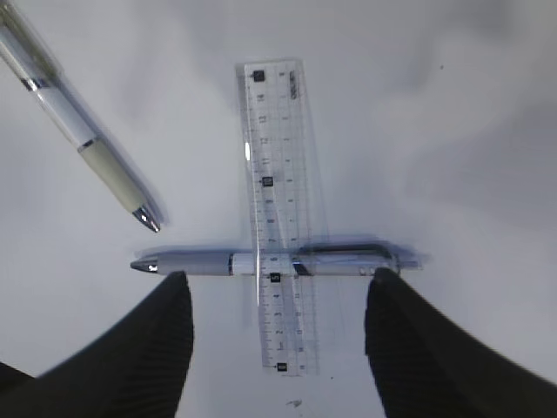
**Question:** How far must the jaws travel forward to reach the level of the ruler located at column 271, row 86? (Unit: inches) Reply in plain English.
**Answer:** The approach-axis offset between the TCP and the ruler located at column 271, row 86 is 4.0 inches.

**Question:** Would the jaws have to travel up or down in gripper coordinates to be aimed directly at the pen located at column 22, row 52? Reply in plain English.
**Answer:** In the gripper frame, pointing straight at the pen located at column 22, row 52 requires the gripper to move up.

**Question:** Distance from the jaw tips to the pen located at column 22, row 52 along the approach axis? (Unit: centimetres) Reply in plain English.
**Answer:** Only counting the approach direction, the pen located at column 22, row 52 is forward of the fingertip plane by 11.3 centimetres.

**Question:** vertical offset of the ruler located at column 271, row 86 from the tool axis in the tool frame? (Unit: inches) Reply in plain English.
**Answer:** In the gripper frame, the vertical correction needed to align with the ruler located at column 271, row 86 is 1.4 inches up.

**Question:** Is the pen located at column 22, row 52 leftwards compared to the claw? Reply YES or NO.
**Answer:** YES

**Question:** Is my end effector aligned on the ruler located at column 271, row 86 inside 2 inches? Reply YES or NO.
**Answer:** YES

